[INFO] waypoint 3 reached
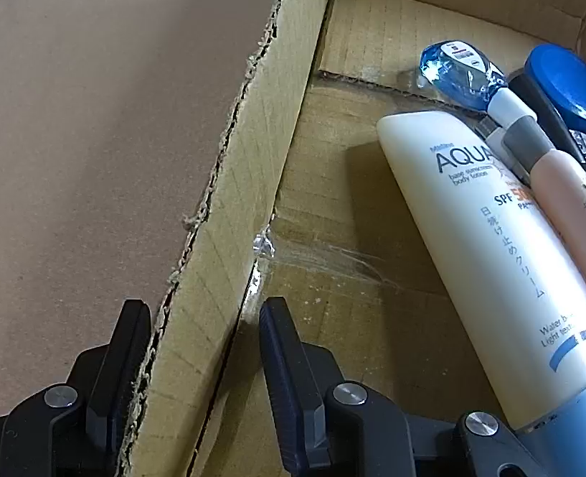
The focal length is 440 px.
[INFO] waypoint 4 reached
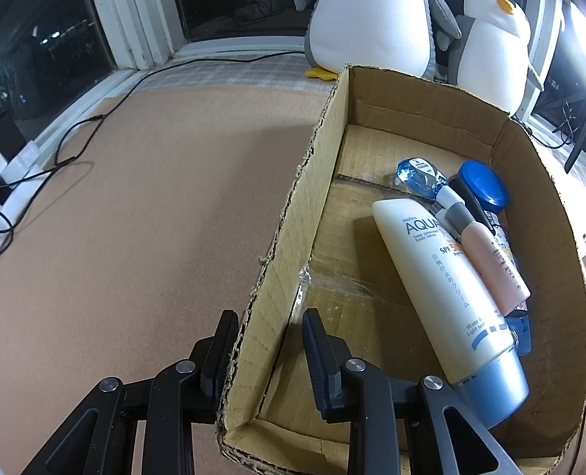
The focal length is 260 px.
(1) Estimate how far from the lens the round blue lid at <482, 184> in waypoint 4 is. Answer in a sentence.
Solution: The camera is 16.2 centimetres from the round blue lid at <482, 184> in waypoint 4.
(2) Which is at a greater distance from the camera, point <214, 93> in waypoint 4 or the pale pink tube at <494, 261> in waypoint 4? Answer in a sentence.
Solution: It would be point <214, 93> in waypoint 4.
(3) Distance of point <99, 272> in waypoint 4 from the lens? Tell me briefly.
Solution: Depth: 15.1 centimetres.
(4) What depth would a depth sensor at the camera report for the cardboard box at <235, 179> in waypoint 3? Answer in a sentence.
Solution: It's 9.9 centimetres away.
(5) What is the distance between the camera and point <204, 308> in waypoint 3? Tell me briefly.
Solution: Roughly 9.5 centimetres from the viewpoint.
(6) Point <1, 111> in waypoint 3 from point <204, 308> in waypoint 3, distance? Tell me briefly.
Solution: Roughly 15.7 centimetres.
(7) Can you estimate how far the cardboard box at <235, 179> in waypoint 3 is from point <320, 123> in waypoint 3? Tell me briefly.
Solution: Looks like 8.3 centimetres.
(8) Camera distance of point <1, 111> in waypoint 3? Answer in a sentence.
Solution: Point <1, 111> in waypoint 3 sits about 16.9 centimetres away.
